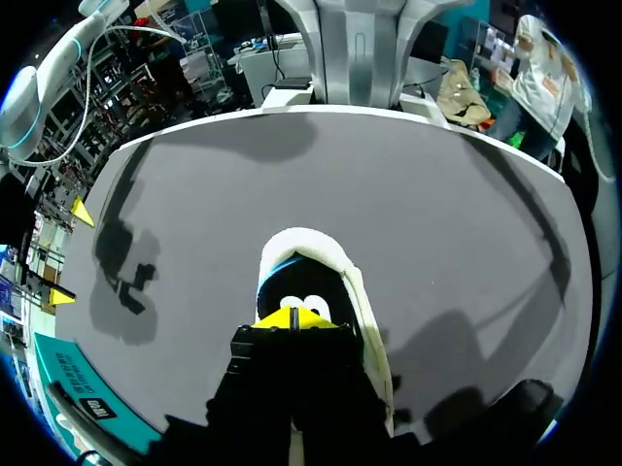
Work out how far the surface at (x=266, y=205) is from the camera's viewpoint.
266 mm
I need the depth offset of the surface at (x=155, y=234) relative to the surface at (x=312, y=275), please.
158 mm
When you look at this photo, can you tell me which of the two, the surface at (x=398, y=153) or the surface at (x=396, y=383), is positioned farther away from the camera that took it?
The surface at (x=398, y=153)
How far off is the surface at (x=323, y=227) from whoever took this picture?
243 mm
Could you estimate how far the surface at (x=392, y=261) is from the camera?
215 mm
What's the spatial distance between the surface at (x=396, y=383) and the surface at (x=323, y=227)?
200 mm
